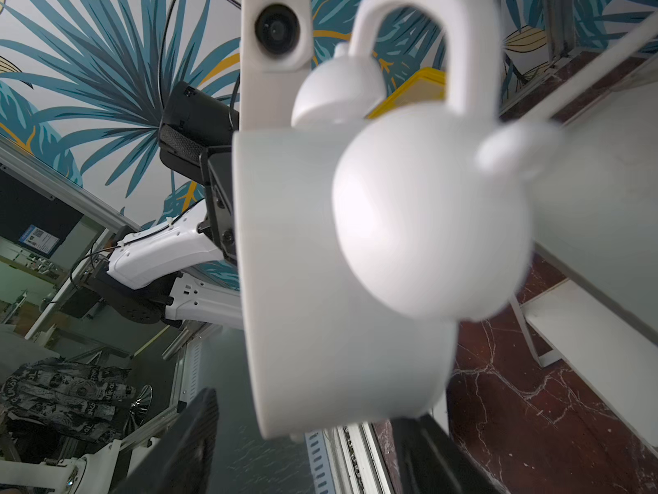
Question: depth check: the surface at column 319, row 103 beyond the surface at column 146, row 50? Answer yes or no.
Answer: No

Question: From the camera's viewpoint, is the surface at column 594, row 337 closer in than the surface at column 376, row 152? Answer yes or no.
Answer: No

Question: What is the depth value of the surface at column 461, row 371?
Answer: 44.7 cm

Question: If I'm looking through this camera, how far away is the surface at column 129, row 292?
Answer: 37.5 cm

